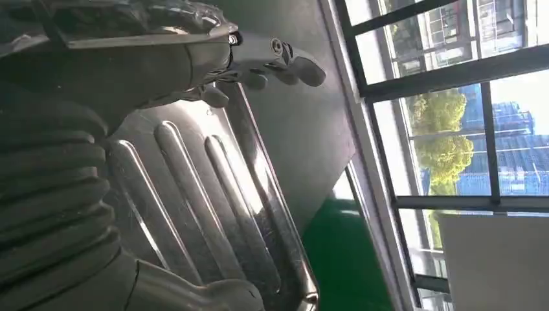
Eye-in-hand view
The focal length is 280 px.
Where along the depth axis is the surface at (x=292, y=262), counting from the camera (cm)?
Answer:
Close to 31.0 cm.
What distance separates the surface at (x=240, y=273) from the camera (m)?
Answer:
Around 0.264 m.
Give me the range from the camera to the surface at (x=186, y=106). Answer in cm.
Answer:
23.4 cm or so.
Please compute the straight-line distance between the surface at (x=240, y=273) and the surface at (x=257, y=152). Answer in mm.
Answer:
They're about 118 mm apart.
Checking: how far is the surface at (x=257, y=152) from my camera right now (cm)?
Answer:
Estimated at 28.6 cm.
